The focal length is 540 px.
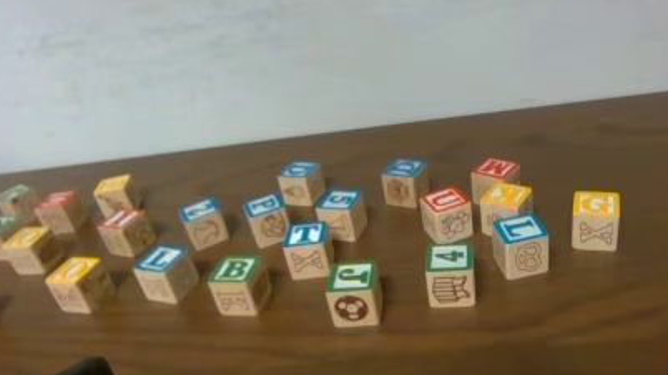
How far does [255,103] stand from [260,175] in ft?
0.327

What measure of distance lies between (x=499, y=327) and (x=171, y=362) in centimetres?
21.0

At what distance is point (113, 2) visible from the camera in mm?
594

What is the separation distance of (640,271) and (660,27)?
321mm

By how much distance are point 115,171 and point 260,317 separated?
36.4 cm

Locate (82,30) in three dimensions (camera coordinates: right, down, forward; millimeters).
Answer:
(-271, -170, 615)

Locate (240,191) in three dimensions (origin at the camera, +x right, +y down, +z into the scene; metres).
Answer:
(-0.092, 0.005, 0.548)

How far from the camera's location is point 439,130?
583 millimetres

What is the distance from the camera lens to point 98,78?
0.640 meters

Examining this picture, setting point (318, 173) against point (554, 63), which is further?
point (554, 63)

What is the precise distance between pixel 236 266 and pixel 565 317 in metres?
0.218

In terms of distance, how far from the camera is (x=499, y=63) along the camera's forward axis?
1.864 feet

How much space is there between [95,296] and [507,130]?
0.409 m

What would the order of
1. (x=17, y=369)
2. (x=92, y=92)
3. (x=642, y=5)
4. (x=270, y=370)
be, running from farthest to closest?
(x=92, y=92)
(x=642, y=5)
(x=17, y=369)
(x=270, y=370)

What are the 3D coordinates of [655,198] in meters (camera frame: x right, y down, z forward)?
(0.251, 0.008, 0.398)

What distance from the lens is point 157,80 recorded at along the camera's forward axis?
63.1cm

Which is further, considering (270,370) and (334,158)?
(334,158)

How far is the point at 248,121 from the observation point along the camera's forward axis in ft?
2.105

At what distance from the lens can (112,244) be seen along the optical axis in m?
0.476

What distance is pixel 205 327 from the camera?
0.376 m

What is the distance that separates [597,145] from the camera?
0.485 metres

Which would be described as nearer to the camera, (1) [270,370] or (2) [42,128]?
(1) [270,370]

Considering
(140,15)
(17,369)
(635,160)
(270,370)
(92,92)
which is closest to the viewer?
(270,370)
